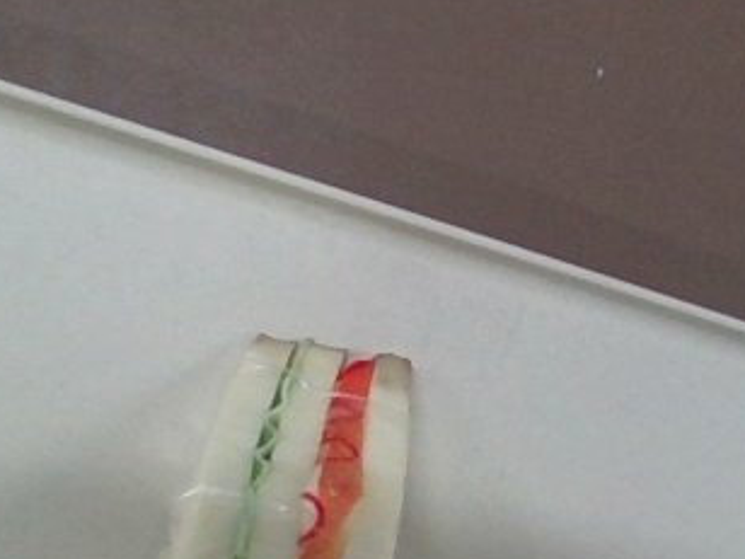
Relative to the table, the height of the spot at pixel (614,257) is 0 millimetres.
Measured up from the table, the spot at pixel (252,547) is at 48 millimetres.
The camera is 275 millimetres above the table.
